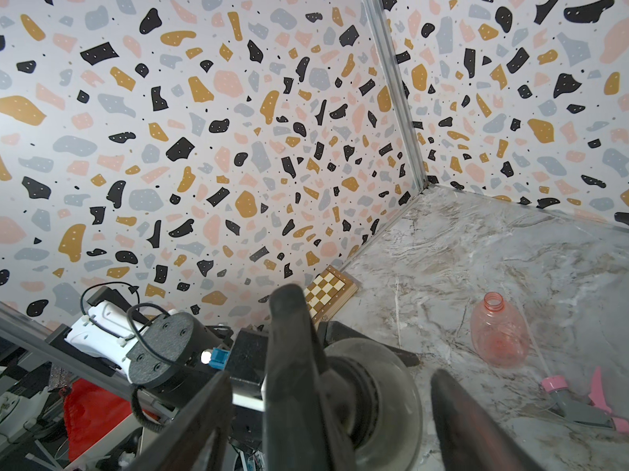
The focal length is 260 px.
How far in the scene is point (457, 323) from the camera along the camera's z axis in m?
0.523

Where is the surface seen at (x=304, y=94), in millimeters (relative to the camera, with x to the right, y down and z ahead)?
(-23, -343, 686)

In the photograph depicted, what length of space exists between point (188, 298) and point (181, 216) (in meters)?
0.204

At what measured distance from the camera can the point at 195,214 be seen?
0.662 metres

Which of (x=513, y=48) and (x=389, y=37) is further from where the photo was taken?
(x=389, y=37)

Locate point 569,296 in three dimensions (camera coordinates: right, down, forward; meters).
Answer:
(0.470, 0.105, 0.454)

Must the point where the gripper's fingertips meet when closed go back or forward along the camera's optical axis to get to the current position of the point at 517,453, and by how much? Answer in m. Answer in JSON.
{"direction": "back", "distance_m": 0.038}

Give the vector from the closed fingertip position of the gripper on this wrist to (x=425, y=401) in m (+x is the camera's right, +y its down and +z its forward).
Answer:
(0.190, 0.225, 0.362)

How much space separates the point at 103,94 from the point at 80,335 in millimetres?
423

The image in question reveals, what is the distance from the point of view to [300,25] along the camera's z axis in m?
0.633

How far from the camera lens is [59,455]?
682 millimetres

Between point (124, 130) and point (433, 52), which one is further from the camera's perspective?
point (433, 52)

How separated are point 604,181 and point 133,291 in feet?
3.411

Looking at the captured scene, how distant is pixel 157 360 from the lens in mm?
249

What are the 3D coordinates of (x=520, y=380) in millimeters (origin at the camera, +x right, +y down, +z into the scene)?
(338, 220, 410)

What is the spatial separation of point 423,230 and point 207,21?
2.295ft

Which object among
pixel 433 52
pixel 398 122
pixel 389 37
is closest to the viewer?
pixel 433 52

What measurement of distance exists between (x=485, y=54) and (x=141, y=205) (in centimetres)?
80.4

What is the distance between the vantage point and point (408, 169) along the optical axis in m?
0.903

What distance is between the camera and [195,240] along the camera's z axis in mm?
677

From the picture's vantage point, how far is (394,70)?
2.416ft

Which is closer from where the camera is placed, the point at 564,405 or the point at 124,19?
the point at 564,405

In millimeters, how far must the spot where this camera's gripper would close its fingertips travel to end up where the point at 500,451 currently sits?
52

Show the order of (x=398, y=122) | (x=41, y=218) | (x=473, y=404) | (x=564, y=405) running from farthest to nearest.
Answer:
(x=398, y=122) → (x=41, y=218) → (x=564, y=405) → (x=473, y=404)

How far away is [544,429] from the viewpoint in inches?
14.13

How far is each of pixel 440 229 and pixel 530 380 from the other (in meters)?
0.396

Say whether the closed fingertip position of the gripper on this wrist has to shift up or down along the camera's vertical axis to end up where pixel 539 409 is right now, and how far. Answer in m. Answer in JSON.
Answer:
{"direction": "down", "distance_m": 0.194}
